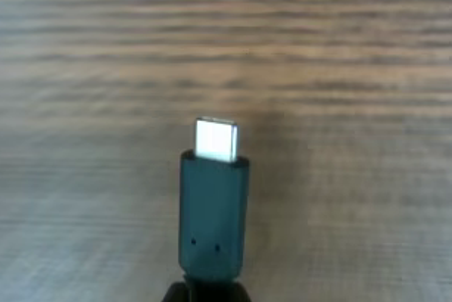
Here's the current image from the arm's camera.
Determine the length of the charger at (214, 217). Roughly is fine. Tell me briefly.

The real-world length of the charger at (214, 217) comes to approximately 3 cm.

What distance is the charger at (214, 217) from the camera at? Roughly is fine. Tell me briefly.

Along the camera's viewing axis, the charger at (214, 217) is 9 cm out.

